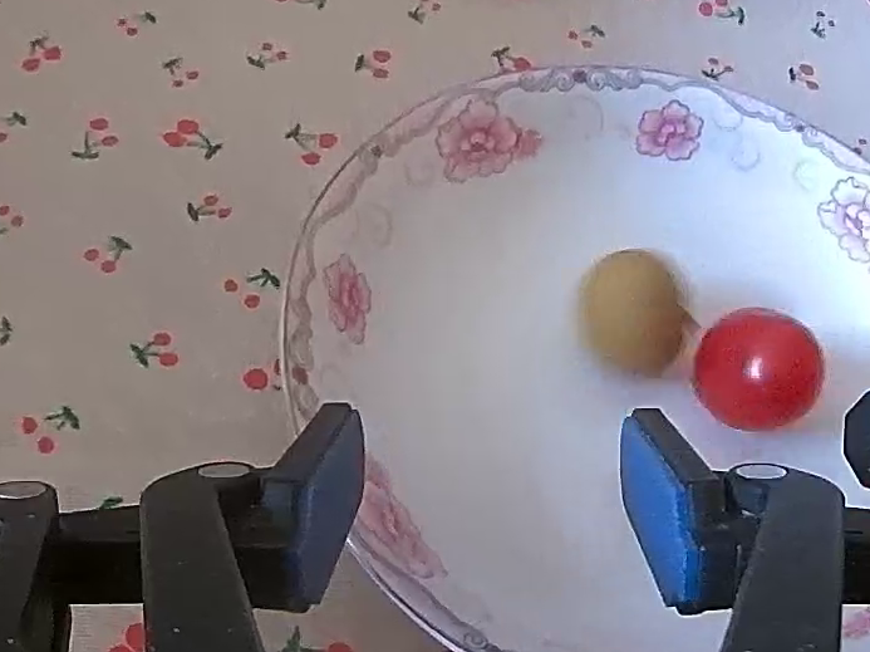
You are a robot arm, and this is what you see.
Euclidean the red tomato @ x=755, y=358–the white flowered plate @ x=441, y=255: 8.4 cm
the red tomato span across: 3.2 cm
